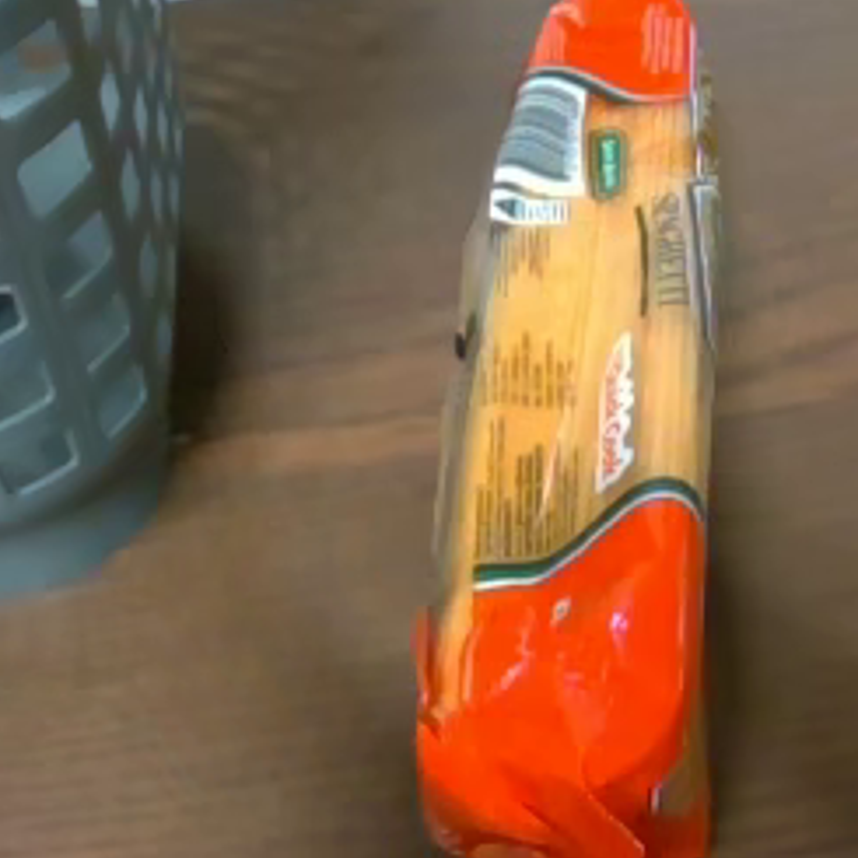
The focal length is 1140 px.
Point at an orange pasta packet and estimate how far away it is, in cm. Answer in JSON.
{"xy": [558, 642], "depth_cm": 19.7}
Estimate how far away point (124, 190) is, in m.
0.27
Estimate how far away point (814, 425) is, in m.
0.30
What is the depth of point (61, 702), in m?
0.27
